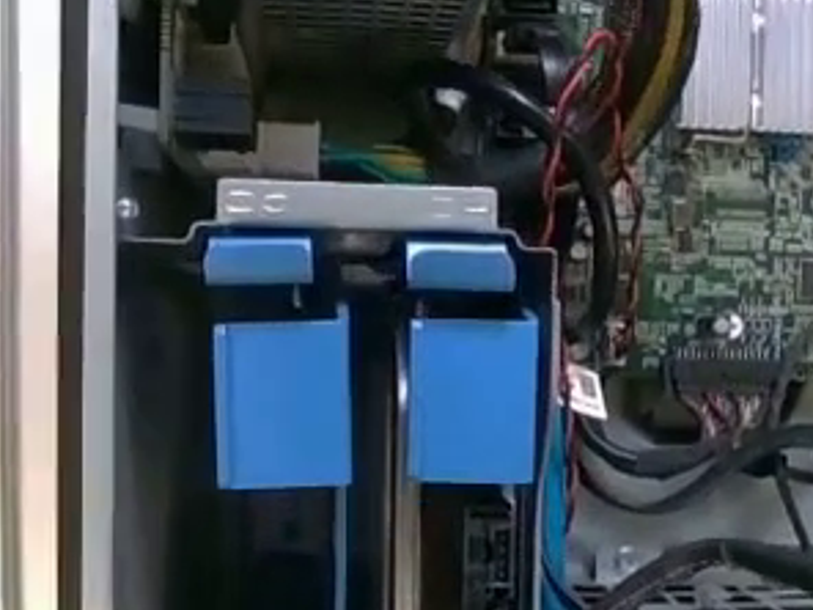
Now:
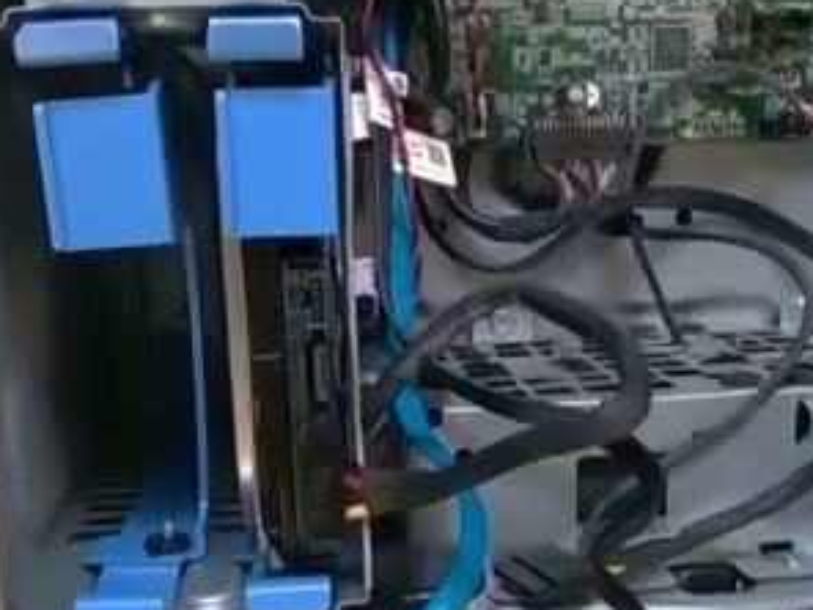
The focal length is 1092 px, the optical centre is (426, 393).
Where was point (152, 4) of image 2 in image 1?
[351, 225]
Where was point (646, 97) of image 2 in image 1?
[792, 331]
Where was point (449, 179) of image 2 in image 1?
[600, 412]
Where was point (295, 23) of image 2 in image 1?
[503, 252]
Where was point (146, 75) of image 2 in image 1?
[328, 298]
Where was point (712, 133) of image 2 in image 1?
out of view
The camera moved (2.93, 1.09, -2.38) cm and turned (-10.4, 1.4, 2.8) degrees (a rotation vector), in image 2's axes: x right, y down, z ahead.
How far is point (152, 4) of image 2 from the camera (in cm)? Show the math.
Same point in image 1: (351, 225)
Lens distortion: small
With the camera's turn undone = (351, 225) rotated by (10.4, -1.4, -2.8) degrees = (306, 18)
Shift in x = 306 - 152 = 154 px
Pixels from centre = 306 - 426 = -120 px
Depth = (focal length * move right - pixels from centre * move ahead) / shift = (1092 * 2.93 - (-120) * (-2.38)) / 154 = (3199.56 - 285.6) / 154 = 2913.96 / 154 = 18.9 cm
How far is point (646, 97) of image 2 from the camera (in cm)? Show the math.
Same point in image 1: (792, 331)
Lens distortion: small
With the camera's turn undone = (792, 331) rotated by (10.4, -1.4, -2.8) degrees = (764, 111)
Shift in x = 764 - 646 = 118 px
Pixels from centre = 764 - 426 = 338 px
Depth = (focal length * move right - pixels from centre * move ahead) / shift = (1092 * 2.93 - 338 * (-2.38)) / 118 = (3199.56 - (-804.44)) / 118 = 4004 / 118 = 33.9 cm
